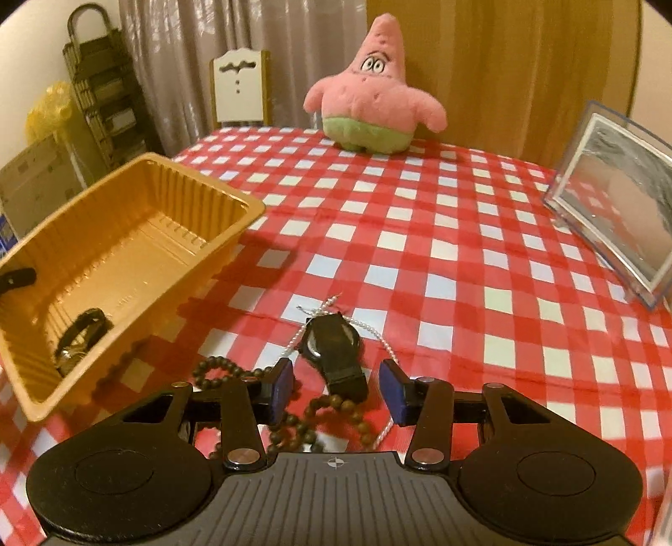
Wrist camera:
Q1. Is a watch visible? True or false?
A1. true

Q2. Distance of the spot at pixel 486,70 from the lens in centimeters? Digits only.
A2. 39.6

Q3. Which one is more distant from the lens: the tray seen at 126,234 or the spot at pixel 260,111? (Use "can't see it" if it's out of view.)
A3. spot at pixel 260,111

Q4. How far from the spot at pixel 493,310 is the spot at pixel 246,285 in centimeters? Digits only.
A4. 22.3

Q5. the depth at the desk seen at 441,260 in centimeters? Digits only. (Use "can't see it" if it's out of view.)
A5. 29.6

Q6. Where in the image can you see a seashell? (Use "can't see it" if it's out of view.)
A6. can't see it

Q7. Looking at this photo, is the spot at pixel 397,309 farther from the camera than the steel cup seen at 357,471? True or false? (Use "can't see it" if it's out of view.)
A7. can't see it

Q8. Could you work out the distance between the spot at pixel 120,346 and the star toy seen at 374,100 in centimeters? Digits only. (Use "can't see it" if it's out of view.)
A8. 44.4

